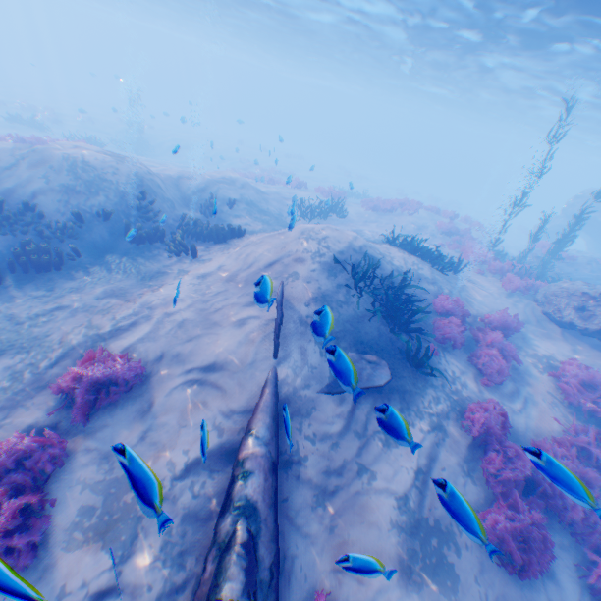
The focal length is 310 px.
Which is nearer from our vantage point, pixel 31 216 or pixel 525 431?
pixel 525 431

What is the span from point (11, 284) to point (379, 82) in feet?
170

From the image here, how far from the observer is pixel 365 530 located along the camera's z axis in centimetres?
543

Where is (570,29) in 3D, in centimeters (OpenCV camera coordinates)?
(1269, -1274, 1464)

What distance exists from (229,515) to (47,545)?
8.43ft

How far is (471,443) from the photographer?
23.3 feet

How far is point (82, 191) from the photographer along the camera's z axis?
1057 centimetres

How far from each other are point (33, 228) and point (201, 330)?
6918 mm

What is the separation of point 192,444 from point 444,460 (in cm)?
514

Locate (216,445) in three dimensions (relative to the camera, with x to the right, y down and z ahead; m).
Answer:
(-1.56, 2.68, 5.86)

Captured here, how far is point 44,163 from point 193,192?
5583 millimetres

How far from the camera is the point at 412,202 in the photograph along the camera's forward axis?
81.1 ft

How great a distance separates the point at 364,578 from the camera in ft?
16.4

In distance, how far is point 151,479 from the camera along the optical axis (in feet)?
8.24

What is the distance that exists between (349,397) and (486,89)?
37267 mm

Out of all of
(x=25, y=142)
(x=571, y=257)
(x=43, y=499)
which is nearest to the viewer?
(x=43, y=499)

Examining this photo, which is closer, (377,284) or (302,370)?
(302,370)

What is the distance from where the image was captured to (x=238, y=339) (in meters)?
7.27

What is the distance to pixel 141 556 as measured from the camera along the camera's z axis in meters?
4.63

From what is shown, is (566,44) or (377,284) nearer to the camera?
(377,284)

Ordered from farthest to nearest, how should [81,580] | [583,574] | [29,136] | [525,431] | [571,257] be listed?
[29,136] > [571,257] > [525,431] > [583,574] > [81,580]

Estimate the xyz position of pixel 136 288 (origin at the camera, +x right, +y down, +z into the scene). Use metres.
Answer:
(-4.60, -0.35, 8.87)

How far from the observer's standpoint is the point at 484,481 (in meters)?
6.65
